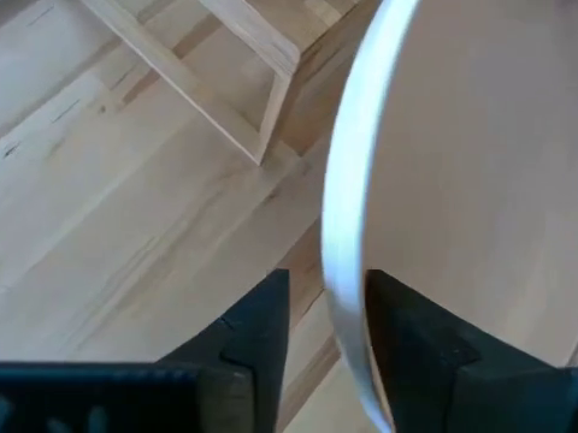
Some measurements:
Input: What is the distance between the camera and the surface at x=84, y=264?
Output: ~29.4 cm
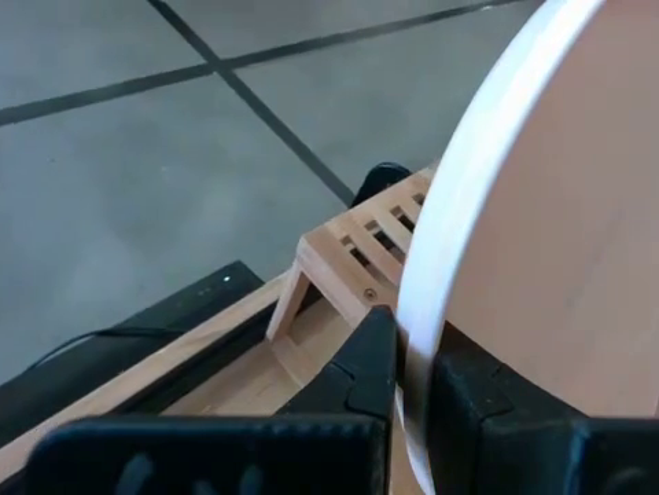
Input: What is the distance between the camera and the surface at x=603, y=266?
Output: ~14.3 cm
